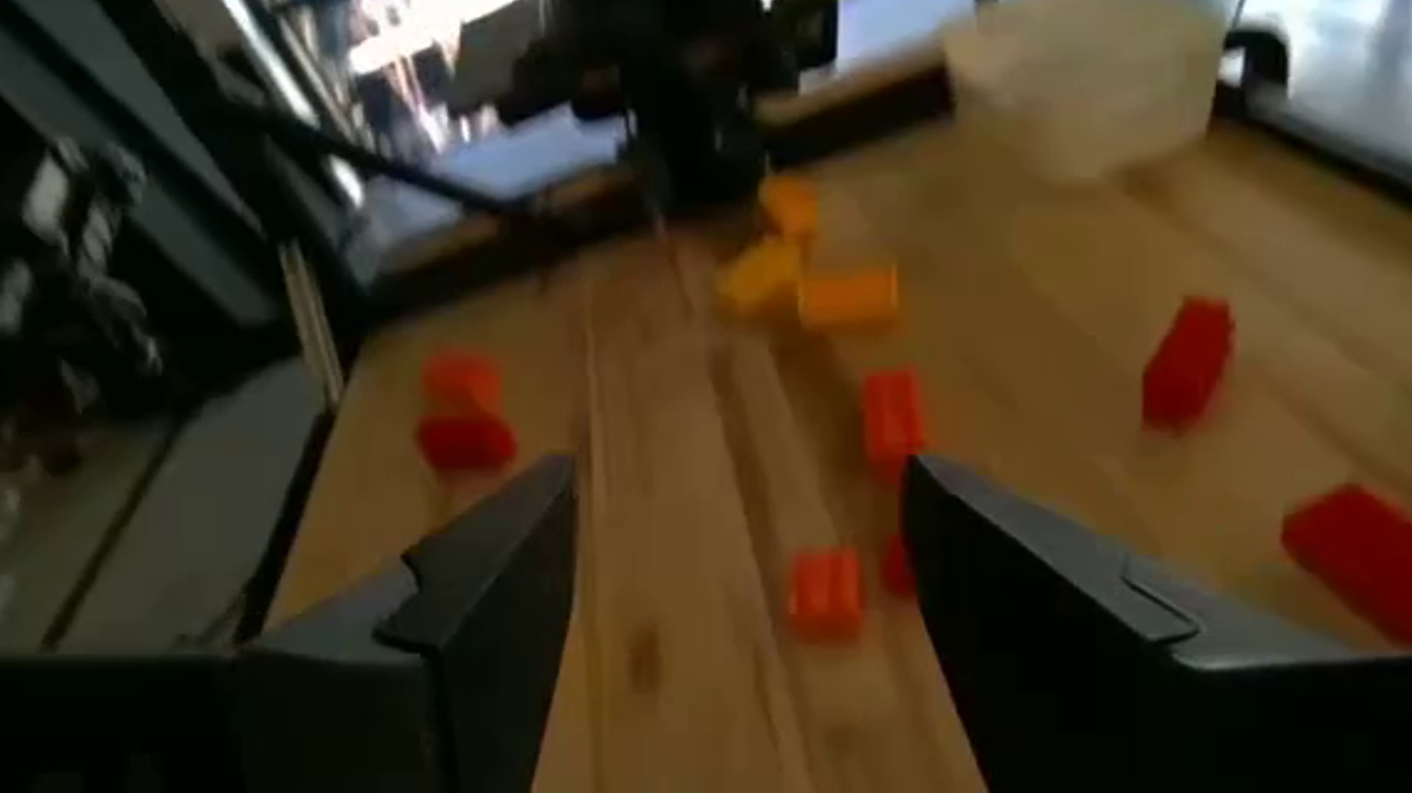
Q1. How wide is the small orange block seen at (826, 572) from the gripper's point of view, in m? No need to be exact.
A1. Best guess: 0.03 m.

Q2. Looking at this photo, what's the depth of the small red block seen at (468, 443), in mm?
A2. Somewhere near 541 mm.

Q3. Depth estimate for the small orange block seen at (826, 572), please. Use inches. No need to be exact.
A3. Depth: 15 in.

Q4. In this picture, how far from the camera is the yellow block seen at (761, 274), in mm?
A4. 591 mm.

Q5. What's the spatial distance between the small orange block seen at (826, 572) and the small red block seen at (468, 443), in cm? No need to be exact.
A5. 27 cm or so.

